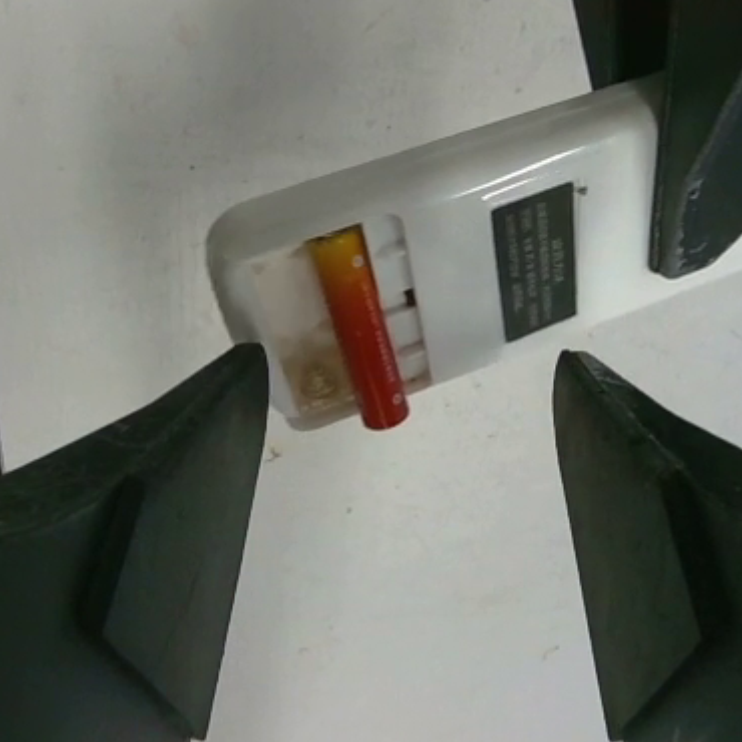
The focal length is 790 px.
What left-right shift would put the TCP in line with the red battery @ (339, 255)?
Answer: 1.2 centimetres to the left
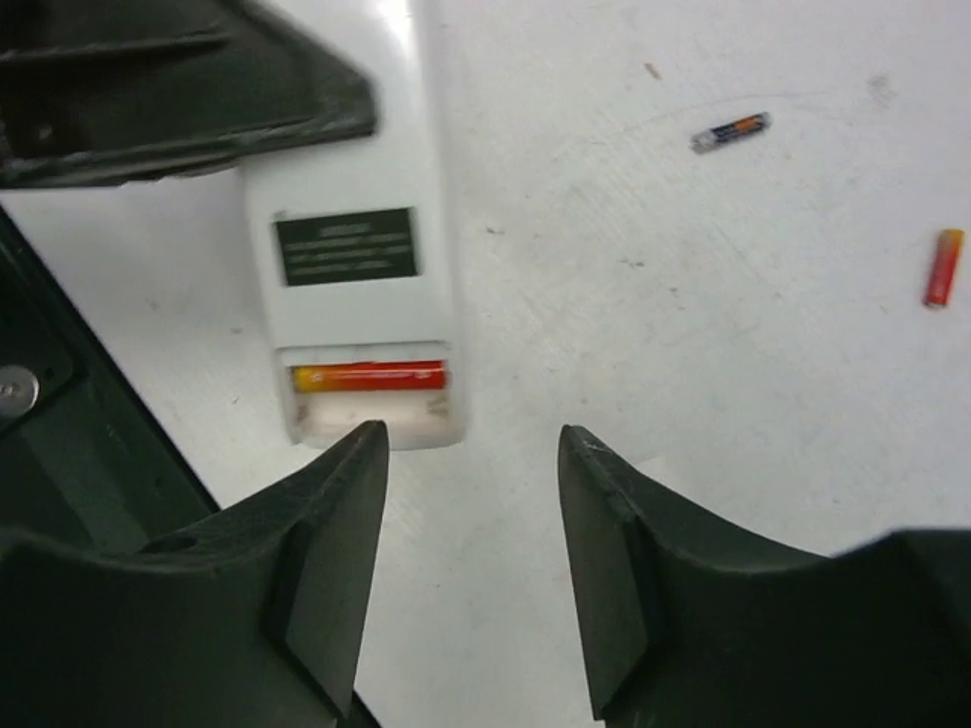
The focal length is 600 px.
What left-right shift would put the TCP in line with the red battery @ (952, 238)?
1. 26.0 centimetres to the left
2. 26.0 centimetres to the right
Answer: 2.
